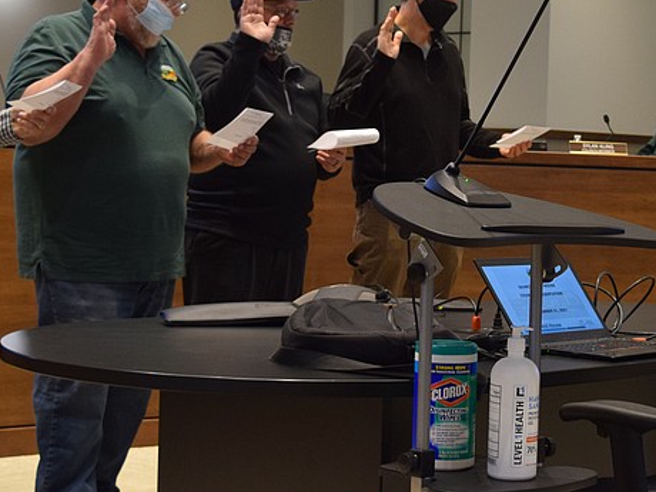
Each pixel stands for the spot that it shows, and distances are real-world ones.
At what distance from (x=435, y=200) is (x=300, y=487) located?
0.69 m

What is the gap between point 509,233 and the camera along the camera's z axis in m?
2.11

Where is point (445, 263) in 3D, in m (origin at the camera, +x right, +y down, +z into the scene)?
(0.33, 0.05, 4.42)

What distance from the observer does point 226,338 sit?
9.52 ft

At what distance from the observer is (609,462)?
3.33 metres

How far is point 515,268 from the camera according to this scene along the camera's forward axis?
9.72 feet

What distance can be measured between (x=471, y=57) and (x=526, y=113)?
1.72 feet

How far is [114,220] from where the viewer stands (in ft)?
11.9

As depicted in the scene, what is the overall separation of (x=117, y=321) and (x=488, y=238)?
1279mm

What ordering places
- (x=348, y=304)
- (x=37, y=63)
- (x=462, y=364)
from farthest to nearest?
(x=37, y=63)
(x=348, y=304)
(x=462, y=364)

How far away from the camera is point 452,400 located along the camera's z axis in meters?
2.20

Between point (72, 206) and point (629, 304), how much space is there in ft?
5.93

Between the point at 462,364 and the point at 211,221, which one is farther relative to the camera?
the point at 211,221

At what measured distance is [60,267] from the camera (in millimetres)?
3639

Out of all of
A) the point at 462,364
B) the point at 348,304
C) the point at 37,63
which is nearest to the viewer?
the point at 462,364

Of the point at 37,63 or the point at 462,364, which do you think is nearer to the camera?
the point at 462,364

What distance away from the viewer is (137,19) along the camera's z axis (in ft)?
12.0

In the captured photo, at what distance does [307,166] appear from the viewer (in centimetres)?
418

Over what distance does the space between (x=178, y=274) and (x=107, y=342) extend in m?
1.02

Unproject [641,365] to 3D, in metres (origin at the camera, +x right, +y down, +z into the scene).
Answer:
(0.55, 0.21, 2.74)

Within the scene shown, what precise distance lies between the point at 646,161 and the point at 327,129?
1.76 m

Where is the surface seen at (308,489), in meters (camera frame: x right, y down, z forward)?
(-0.03, 0.42, 2.72)
